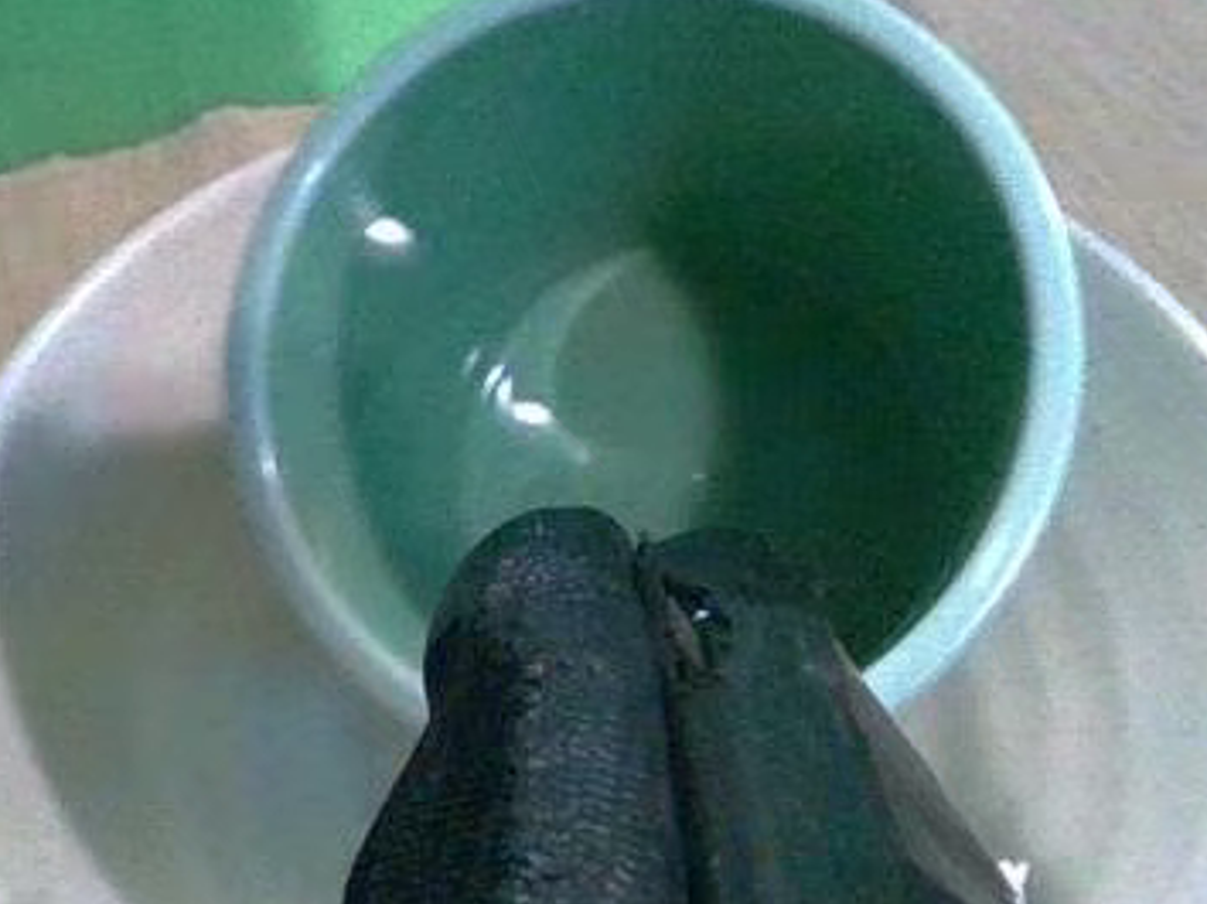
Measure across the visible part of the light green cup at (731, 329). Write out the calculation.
True span ≈ 8.7 cm
Edge pixels: (232, 344), (1077, 320)
Span in the image = sqrt((1077 - 232)^2 + (344 - 320)^2) = 845 px
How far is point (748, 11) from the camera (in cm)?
14.6
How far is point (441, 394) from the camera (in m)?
0.167
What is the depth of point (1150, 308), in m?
0.174
